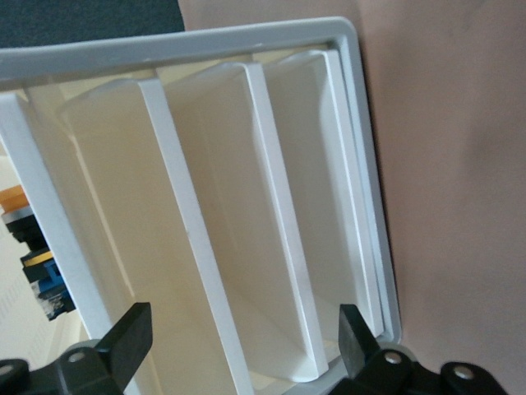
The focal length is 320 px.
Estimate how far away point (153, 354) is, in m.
0.33
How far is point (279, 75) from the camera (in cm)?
29.0
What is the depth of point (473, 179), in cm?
19.4
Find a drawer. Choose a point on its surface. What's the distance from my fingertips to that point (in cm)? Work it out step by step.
Where the fingertips would meet: pixel (245, 321), depth ≈ 16.4 cm
Drawer: pixel (271, 214), depth ≈ 24.3 cm
Forward = object depth - fingertip depth = 24.3 - 16.4 = 7.9 cm
Right of the fingertips ≈ 1.5 cm
Down from the fingertips ≈ -5.2 cm
Distance = sqrt(forward^2 + right^2 + down^2) = sqrt(7.9^2 + 1.5^2 + (-5.2)^2) = 9.6 cm
